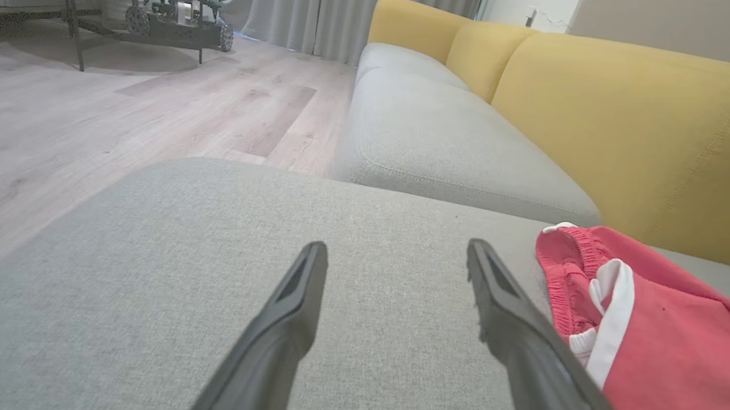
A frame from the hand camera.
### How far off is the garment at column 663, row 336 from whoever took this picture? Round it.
About 21 centimetres from the camera.

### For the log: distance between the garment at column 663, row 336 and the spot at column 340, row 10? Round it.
It's about 376 centimetres.

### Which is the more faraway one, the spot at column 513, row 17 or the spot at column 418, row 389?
It would be the spot at column 513, row 17.

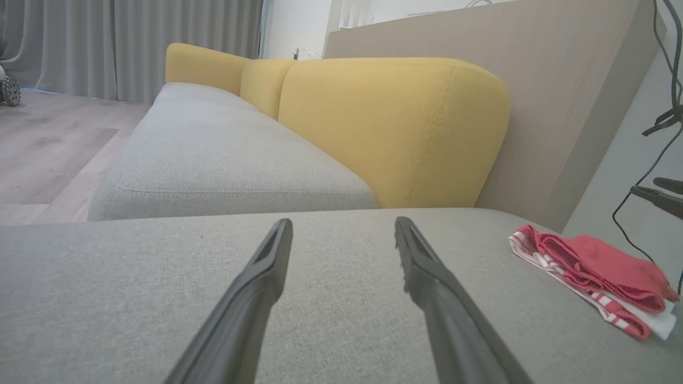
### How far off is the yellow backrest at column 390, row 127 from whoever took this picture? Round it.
About 67 centimetres from the camera.

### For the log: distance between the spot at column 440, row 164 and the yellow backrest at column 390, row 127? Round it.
It's about 16 centimetres.

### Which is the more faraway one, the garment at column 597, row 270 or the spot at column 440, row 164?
It would be the spot at column 440, row 164.

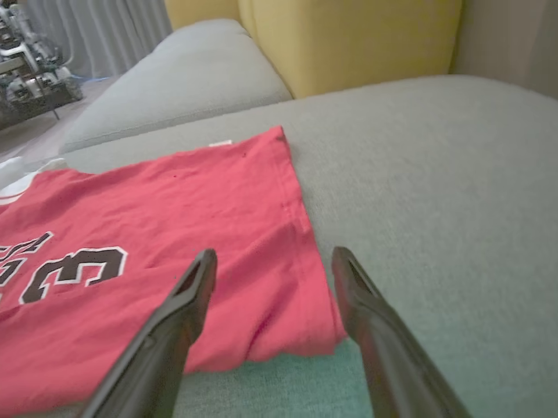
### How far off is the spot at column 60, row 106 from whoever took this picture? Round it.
About 252 centimetres from the camera.

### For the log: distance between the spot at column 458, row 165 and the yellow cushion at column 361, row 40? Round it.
It's about 41 centimetres.

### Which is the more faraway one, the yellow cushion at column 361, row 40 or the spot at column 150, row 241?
It would be the yellow cushion at column 361, row 40.

